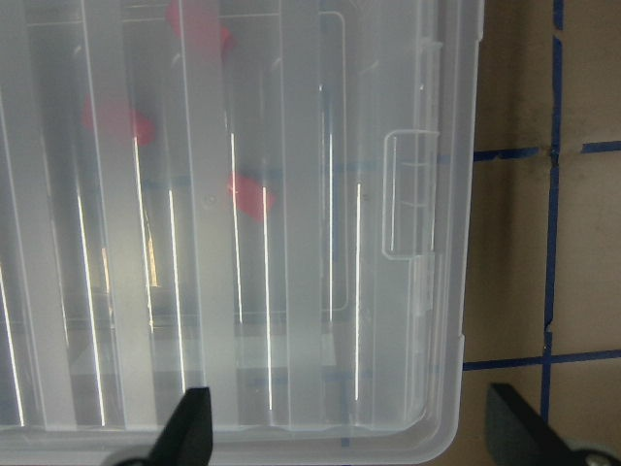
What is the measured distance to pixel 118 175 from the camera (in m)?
0.284

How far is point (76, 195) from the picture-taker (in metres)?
0.287

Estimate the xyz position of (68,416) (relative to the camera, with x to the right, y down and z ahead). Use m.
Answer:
(-0.176, 0.132, 0.317)

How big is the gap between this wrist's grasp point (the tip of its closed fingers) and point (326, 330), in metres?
0.150

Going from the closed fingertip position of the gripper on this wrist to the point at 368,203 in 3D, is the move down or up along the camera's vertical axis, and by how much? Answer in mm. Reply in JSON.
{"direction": "up", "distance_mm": 77}

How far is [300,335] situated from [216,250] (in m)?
0.081

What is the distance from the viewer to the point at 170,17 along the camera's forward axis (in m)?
0.267

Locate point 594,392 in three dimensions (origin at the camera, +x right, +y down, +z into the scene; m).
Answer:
(0.325, 0.191, 0.522)

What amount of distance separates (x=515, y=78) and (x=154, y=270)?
15.30 inches

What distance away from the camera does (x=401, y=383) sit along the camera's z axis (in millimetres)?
319

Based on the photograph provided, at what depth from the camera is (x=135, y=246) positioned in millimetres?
294

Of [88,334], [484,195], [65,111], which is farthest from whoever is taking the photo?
[484,195]

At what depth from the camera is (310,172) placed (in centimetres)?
28.7

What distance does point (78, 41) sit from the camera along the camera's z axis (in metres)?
0.268

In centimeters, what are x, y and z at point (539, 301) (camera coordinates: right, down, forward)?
(24.8, 8.0, 49.9)

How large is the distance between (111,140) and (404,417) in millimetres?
275

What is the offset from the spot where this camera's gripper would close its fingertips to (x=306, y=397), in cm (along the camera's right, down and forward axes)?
(-1.8, 5.9, 15.8)

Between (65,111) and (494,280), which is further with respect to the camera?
(494,280)

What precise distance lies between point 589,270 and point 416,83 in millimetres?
347

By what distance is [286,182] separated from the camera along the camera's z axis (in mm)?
288

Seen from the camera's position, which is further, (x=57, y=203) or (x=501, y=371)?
(x=501, y=371)

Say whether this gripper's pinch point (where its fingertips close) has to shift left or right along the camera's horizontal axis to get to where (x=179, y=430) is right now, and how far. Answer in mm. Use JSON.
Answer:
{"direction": "left", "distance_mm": 46}

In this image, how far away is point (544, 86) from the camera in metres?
0.454

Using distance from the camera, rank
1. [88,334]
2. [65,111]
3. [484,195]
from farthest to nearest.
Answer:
[484,195] → [88,334] → [65,111]

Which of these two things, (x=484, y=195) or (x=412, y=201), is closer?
(x=412, y=201)

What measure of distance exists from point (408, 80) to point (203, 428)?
0.229 meters

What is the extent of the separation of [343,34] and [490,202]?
28.1cm
